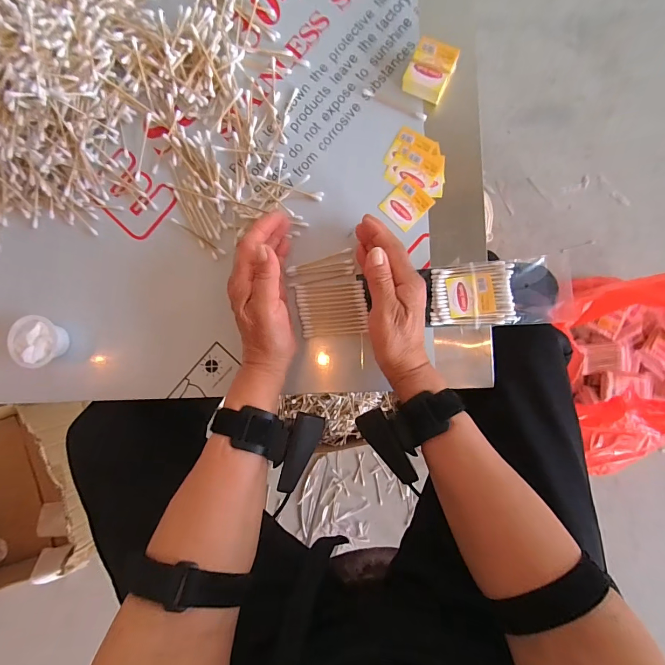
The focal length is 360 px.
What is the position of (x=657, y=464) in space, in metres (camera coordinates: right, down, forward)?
(0.673, 0.273, 0.748)

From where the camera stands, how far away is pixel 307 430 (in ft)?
1.082

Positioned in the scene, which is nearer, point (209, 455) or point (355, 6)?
point (209, 455)

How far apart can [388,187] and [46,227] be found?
38.4 cm

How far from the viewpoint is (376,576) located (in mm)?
390

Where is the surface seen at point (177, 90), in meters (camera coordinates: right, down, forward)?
(-0.162, -0.251, 0.375)

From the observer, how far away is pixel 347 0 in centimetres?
38.3

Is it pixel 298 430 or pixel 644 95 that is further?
pixel 644 95

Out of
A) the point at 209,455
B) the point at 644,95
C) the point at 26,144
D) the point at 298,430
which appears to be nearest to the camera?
the point at 209,455

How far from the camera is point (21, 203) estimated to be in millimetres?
401

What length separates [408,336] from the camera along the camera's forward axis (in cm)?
30.1

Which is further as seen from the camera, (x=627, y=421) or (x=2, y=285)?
(x=627, y=421)

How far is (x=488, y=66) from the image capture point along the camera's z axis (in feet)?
2.591

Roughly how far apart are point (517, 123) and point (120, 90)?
2.585 feet

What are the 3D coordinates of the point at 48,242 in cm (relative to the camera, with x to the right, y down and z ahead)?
(-32.2, -10.2, 40.9)

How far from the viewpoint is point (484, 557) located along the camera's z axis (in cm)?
25.4

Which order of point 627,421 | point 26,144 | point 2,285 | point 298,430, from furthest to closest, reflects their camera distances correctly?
point 627,421
point 2,285
point 26,144
point 298,430

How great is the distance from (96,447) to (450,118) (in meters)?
0.512

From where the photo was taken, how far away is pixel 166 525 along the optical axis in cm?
26.8

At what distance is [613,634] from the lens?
0.203 m

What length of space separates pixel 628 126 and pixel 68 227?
1069mm

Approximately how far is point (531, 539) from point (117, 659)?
0.266 m

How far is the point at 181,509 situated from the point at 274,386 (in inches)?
4.57
